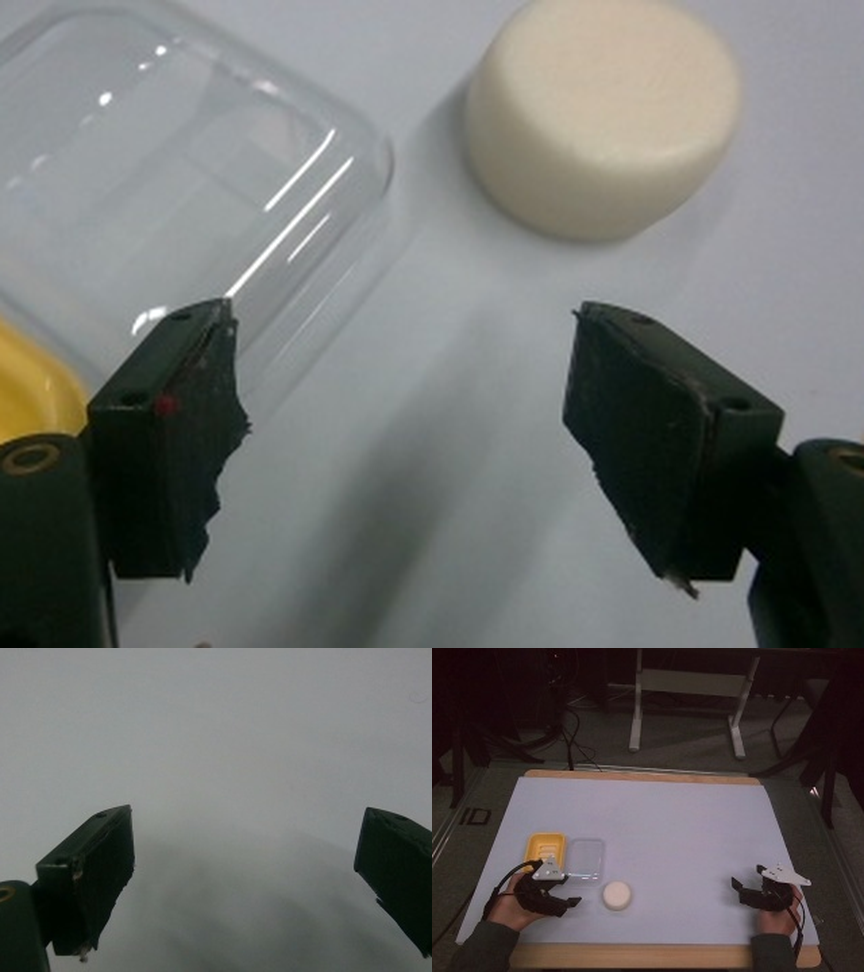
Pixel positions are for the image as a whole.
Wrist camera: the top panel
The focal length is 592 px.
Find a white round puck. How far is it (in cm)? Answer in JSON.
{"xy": [604, 114], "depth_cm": 13.7}
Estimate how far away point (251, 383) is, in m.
0.15
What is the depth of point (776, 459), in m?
0.07
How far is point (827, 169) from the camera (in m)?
0.18
